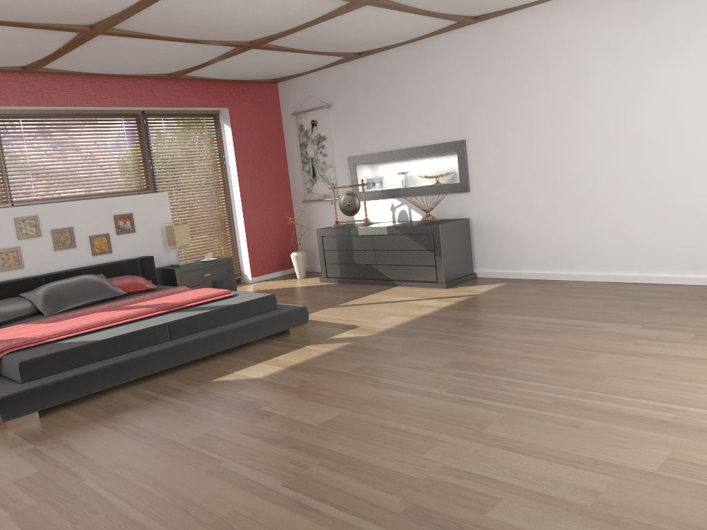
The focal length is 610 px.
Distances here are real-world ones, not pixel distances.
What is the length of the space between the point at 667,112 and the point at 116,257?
514 centimetres

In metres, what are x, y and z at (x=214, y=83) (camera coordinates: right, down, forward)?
(-1.60, -2.09, 7.06)

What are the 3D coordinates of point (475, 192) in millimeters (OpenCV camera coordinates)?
(1197, -716, 6016)

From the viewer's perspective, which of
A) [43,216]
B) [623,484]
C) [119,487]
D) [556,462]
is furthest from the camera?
[43,216]

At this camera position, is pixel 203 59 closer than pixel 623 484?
No

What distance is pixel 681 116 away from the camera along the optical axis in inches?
183

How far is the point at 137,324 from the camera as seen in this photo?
410cm

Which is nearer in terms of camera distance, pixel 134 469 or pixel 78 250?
pixel 134 469

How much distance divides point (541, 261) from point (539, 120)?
1.27 m

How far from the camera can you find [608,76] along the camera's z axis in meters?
4.96

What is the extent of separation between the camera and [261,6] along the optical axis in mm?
4170

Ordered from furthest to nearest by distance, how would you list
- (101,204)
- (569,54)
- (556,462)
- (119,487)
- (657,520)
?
(101,204), (569,54), (119,487), (556,462), (657,520)

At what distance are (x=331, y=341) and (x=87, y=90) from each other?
375cm

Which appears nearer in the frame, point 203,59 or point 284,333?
point 284,333

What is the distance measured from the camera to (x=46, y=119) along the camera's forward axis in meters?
5.98

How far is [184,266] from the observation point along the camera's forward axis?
6.31 meters

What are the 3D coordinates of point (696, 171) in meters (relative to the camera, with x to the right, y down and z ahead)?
(2.60, -0.71, 4.65)

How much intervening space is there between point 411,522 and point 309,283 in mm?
5091

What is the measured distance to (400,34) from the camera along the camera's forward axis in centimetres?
544

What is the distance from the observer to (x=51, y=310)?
4904 mm

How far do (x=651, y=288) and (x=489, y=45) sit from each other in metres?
2.60

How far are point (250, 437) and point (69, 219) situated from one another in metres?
3.95

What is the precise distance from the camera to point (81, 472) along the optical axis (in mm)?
2620
